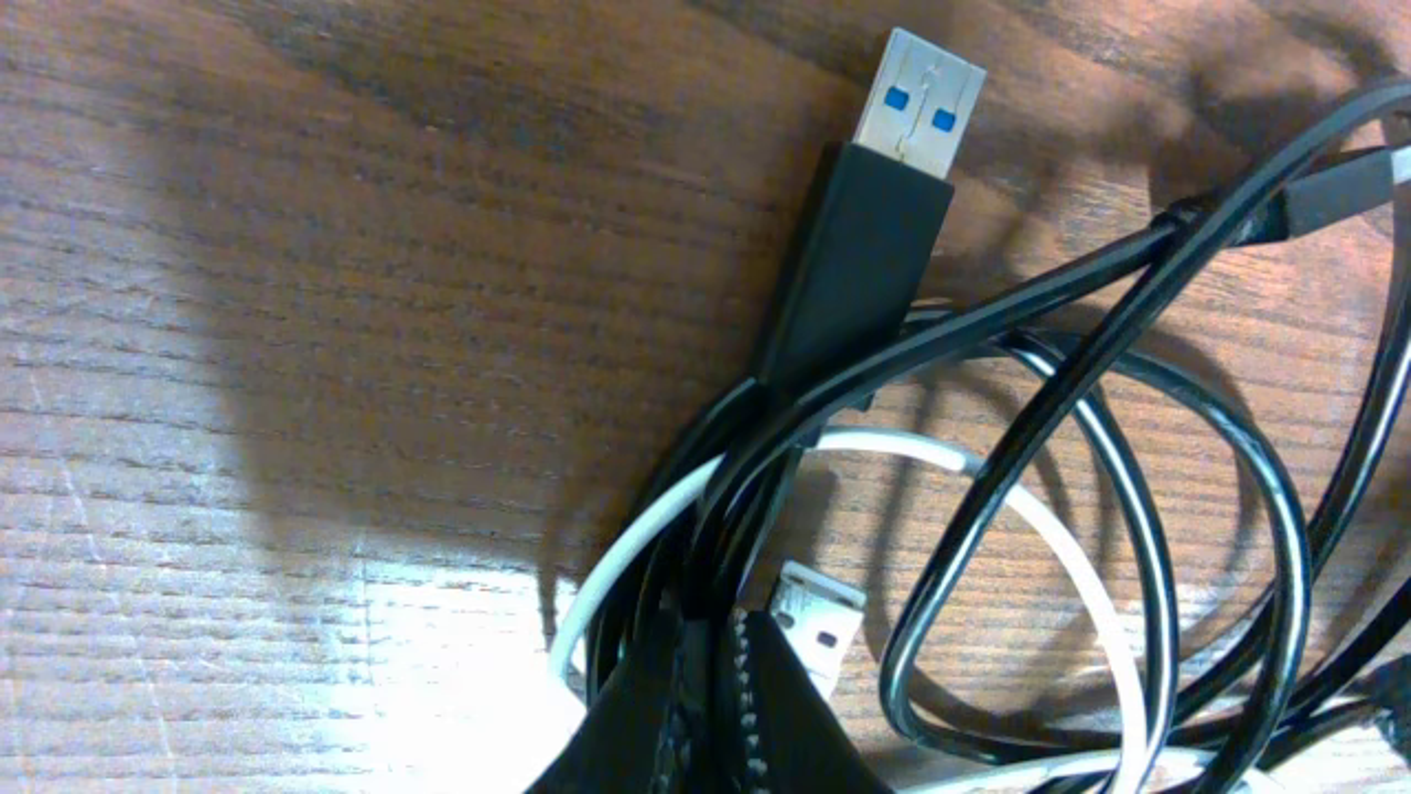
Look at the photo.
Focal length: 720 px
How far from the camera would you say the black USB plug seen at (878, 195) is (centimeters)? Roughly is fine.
8
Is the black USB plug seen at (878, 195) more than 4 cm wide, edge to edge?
nope
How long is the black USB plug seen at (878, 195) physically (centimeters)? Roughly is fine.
4
